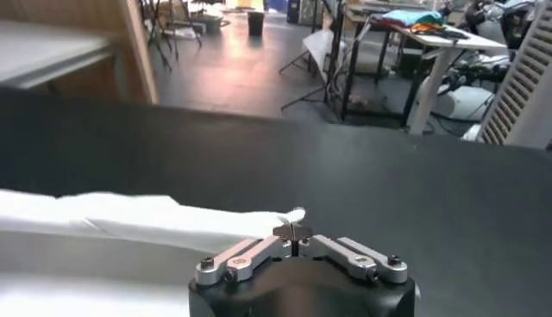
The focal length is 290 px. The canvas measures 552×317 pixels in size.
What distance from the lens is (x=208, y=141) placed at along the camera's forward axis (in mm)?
454

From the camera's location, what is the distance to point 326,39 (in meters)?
3.129

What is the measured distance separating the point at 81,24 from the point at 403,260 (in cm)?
152.6

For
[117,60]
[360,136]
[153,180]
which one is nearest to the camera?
[153,180]

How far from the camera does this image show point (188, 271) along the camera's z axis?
0.254m

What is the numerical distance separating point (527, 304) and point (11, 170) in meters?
0.605

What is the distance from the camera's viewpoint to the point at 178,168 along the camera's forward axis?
0.395 meters

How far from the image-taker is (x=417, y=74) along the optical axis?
80.79 inches

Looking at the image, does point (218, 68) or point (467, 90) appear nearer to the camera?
point (467, 90)

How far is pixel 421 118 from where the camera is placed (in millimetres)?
1537

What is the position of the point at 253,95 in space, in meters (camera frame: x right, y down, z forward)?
(-0.235, -0.644, 2.705)

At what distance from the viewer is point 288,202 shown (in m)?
0.352

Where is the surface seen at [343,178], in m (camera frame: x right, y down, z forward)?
(0.092, 0.022, 0.396)

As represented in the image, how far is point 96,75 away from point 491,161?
1306 millimetres

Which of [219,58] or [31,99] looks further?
[219,58]

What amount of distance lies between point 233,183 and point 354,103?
2.440 m

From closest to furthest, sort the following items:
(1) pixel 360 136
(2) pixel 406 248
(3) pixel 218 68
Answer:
(2) pixel 406 248 < (1) pixel 360 136 < (3) pixel 218 68

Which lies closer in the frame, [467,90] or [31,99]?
[31,99]

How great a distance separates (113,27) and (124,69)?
0.261m

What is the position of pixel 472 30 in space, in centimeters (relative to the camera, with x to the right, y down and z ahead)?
(142.9, -97.2, 206.3)

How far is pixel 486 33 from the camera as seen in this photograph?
6.639 ft

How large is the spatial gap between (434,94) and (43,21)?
73.20 inches

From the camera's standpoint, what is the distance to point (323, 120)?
2.315 meters
